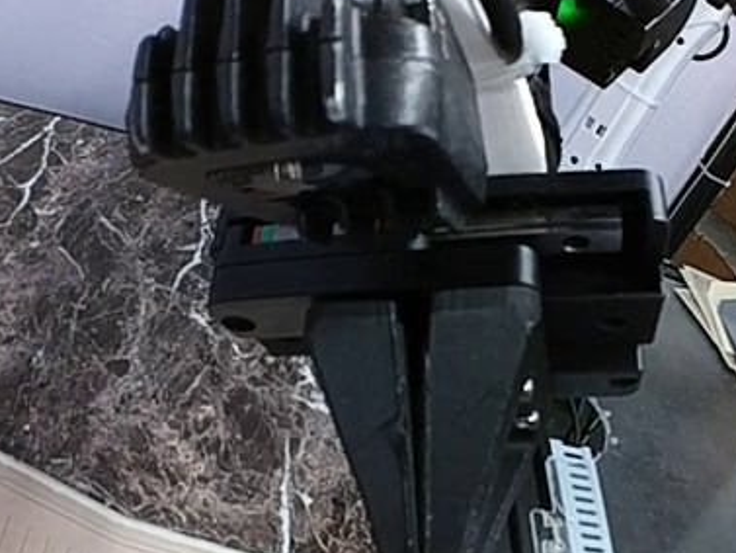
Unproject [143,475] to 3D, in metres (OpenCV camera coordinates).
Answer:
(-0.136, 0.115, 0.374)

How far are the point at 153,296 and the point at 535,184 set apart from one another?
40.3 cm

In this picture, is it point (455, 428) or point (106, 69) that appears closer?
point (455, 428)

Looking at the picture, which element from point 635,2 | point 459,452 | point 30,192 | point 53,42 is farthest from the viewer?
point 53,42

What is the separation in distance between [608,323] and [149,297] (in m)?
0.400

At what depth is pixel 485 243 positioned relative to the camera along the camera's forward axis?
139 millimetres

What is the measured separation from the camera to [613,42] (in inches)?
8.12

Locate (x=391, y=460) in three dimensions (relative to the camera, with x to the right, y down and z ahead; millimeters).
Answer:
(4, 35, 126)

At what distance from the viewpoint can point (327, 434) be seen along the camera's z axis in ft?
1.452

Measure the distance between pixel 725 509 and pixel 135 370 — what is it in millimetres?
500

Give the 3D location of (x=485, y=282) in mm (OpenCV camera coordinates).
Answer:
(23, 1, 128)

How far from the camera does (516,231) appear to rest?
0.456 ft

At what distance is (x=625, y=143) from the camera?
473 mm

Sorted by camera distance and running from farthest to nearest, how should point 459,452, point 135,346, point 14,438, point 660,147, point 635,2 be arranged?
point 660,147
point 135,346
point 14,438
point 635,2
point 459,452

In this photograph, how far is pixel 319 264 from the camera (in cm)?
14.2

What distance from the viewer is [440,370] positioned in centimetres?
12.6

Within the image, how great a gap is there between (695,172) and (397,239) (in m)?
0.694

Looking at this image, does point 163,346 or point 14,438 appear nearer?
point 14,438

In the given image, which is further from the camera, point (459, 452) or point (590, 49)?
point (590, 49)

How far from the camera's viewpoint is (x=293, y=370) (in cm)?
47.9

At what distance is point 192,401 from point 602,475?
319 millimetres

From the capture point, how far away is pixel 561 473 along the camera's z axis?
18.84 inches

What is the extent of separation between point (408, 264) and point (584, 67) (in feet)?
0.430
